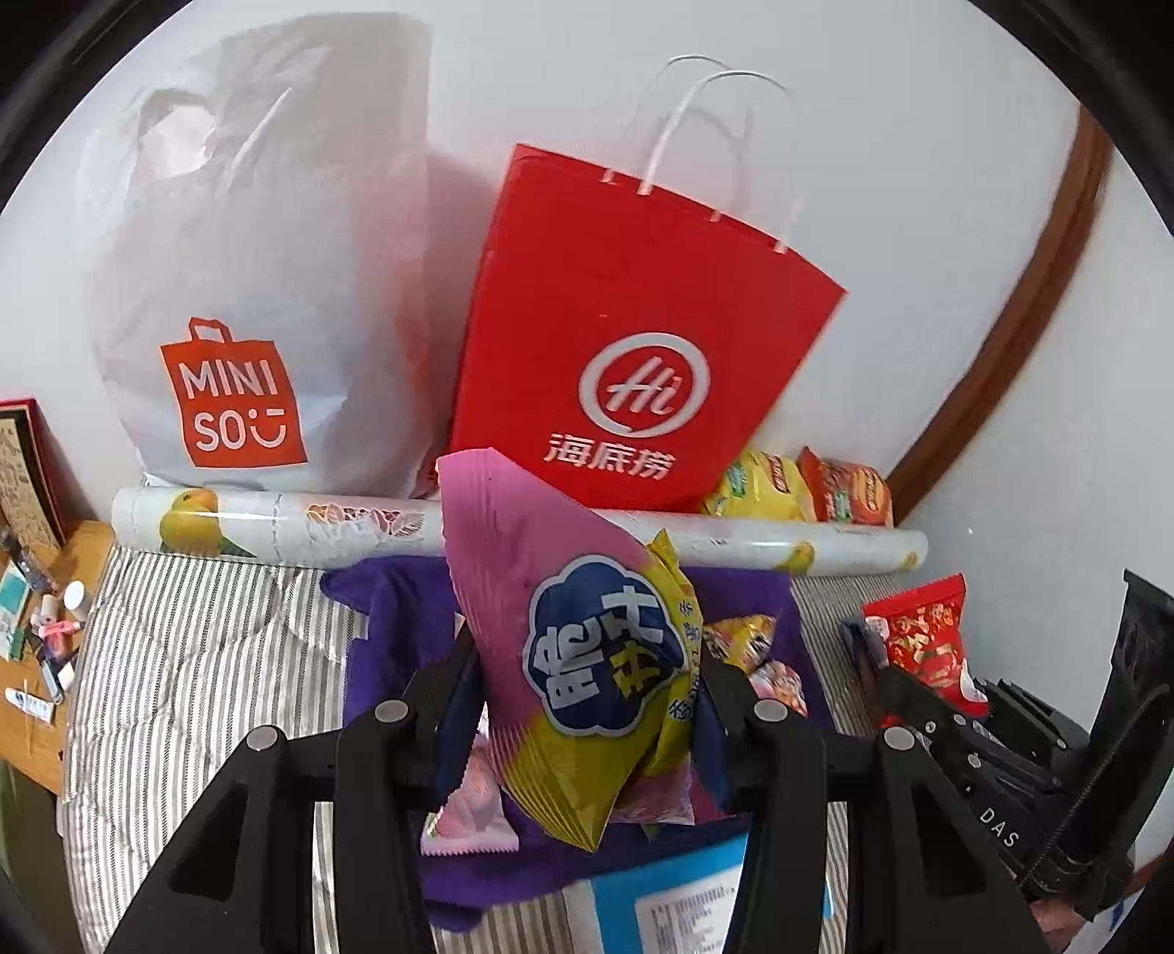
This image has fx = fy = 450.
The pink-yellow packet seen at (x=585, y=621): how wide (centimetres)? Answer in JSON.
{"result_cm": 4.9}
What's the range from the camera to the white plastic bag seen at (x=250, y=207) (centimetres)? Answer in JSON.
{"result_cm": 11.7}
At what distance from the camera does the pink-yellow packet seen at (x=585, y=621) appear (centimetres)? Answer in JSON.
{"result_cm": 8.5}
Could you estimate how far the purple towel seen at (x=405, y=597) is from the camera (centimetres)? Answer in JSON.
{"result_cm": 26.9}
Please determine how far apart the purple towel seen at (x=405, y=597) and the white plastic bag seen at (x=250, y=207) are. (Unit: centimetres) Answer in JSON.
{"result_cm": 23.8}
